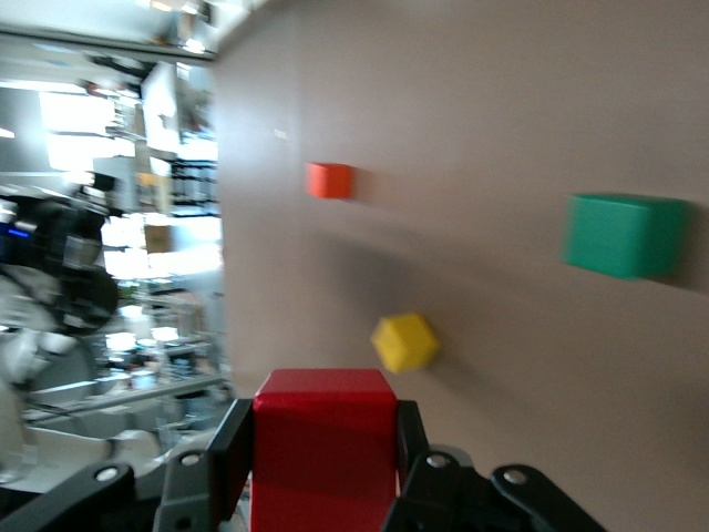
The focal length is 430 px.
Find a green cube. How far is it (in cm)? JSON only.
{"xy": [626, 237], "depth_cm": 26.4}
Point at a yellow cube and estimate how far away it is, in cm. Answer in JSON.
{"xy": [404, 340], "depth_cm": 50.2}
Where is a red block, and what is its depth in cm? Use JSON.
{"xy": [328, 180], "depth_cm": 64.2}
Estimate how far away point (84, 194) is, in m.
0.464
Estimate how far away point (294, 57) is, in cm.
80.8
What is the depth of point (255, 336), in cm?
126.3
